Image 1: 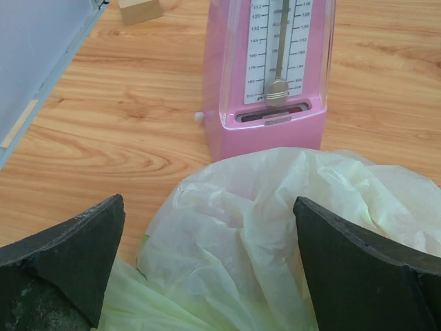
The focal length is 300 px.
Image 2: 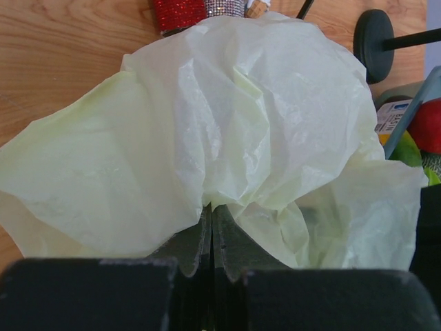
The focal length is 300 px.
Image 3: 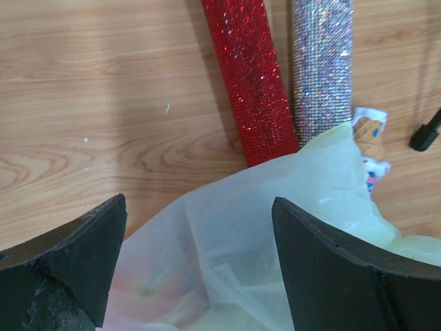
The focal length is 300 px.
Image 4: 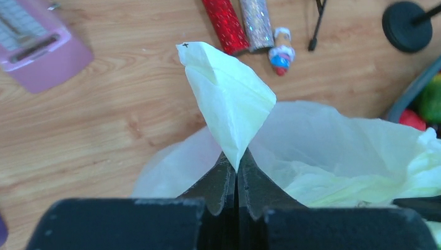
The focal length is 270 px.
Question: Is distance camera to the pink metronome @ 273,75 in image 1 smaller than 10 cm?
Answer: no

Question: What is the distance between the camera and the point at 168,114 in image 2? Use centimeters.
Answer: 11.6

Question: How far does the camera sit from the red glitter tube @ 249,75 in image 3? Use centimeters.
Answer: 20.0

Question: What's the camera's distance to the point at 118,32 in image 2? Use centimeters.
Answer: 22.4

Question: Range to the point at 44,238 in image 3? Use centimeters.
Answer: 8.9

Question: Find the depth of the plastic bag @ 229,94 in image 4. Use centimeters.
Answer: 10.4

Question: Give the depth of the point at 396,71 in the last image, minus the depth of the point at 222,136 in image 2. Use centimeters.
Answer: 36.6

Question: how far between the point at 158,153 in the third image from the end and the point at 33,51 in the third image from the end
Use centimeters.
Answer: 13.8

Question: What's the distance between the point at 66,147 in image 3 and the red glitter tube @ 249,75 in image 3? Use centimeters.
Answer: 14.0

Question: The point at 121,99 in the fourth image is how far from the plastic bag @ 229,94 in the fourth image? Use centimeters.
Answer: 31.8

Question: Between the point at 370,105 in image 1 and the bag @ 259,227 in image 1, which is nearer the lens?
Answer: bag @ 259,227 in image 1

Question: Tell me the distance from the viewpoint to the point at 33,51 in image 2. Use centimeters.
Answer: 19.0

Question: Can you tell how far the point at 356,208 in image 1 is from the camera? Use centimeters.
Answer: 14.6

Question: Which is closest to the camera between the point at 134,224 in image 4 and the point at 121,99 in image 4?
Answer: point at 134,224 in image 4

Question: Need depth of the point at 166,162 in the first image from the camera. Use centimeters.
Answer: 27.6

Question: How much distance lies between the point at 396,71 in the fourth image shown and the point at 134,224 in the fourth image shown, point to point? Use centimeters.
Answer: 57.9

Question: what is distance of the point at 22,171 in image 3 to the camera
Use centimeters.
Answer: 20.7

